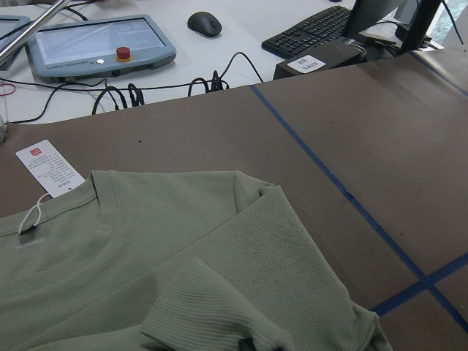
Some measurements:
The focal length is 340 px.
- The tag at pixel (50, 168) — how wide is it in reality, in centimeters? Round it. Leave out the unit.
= 4
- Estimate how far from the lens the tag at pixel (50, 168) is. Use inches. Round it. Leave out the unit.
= 16
